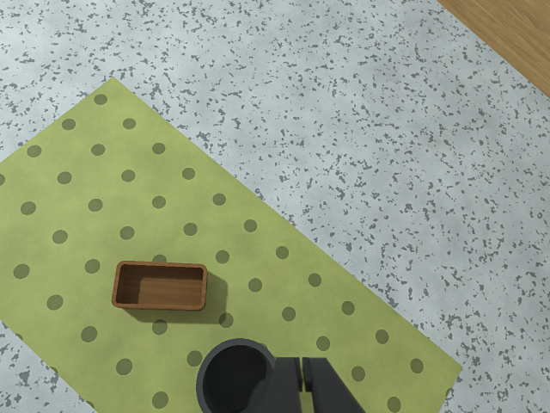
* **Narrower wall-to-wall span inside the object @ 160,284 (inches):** 1.3
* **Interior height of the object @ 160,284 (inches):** 0.8
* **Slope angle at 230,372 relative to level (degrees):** 0
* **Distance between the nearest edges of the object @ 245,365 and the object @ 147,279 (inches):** 1.3
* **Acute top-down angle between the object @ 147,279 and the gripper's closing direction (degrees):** 1
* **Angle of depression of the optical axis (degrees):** 70
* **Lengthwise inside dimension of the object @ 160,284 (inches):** 2.7
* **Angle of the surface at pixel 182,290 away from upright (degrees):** 90
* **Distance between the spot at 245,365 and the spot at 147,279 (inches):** 4.5
